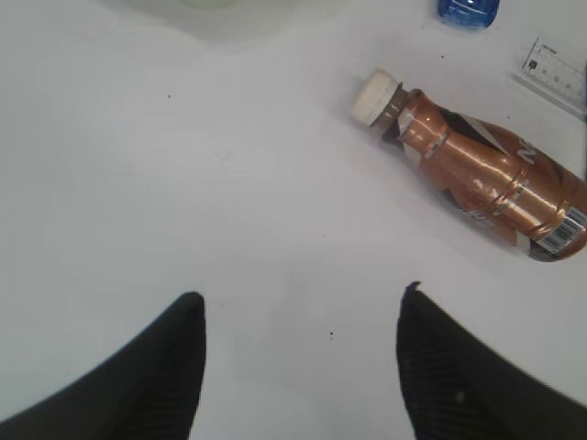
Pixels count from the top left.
> What's the z-distance of the point at [84, 313] from the camera? Give it in cm. Answer in a sentence.
The distance between the lens and the point at [84, 313] is 28.8 centimetres.
> Estimate the real-world distance between the point at [84, 302] and the point at [84, 313]. Give it in cm. Answer in a sentence.
The estimated distance from the point at [84, 313] to the point at [84, 302] is 0.7 centimetres.
> Let me know whether the point at [92, 275] is farther from the camera than 20 centimetres. (Y/N)
Y
> How far is the point at [501, 101] from where the picture was taken? Give it in cm. Answer in a sentence.
The point at [501, 101] is at a depth of 31.8 centimetres.
> Guess how far the point at [359, 33] is from the lens. Give it in cm. Answer in a sentence.
The estimated depth of the point at [359, 33] from the camera is 30.6 centimetres.
> Work out how far the point at [359, 33] is from the point at [437, 38]. Give it in cm. Answer in a sentence.
Measured point to point, the point at [359, 33] and the point at [437, 38] are 5.5 centimetres apart.
> Please tell me the depth of the point at [84, 302] as seen from the camera. Give it in cm. Answer in a sentence.
The depth of the point at [84, 302] is 28.8 centimetres.
> How far off is the point at [437, 38] from whoever took this picture? Give it in cm. Answer in a sentence.
The photo places the point at [437, 38] at a depth of 31.2 centimetres.
